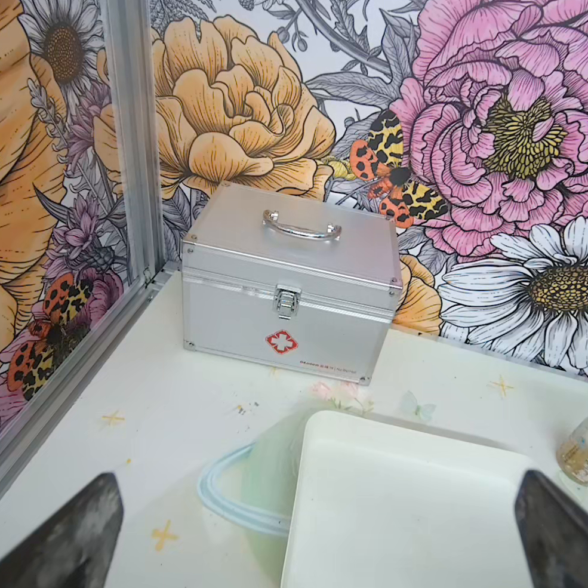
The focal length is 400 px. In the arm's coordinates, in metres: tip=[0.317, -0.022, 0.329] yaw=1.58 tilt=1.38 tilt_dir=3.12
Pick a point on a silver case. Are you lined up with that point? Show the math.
Silver case: at (246, 264)
Where the gripper would land if lowered straight down: below the picture
Error right in the picture ≈ -0.057 m
Error up in the picture ≈ 0.317 m
Picture right, in the arm's axes = (cos(yaw), sin(yaw)) = (cos(1.58), sin(1.58)) = (-0.009, 1.000)
Picture up, in the arm's axes = (-sin(yaw), cos(yaw)) = (-1.000, -0.009)
Move = error right × picture right + error up × picture up = -0.057 × (-0.009, 1.000) + 0.317 × (-1.000, -0.009) = (-0.316, -0.060) m
Goal = tip + move = (0.317, -0.022) + (-0.316, -0.060) = (0.001, -0.082) m
Length of the move = √((-0.316)² + (-0.060)²) = 0.322 m
Lined up (within 0.02 m)? 0.322 ≥ 0.02, so no
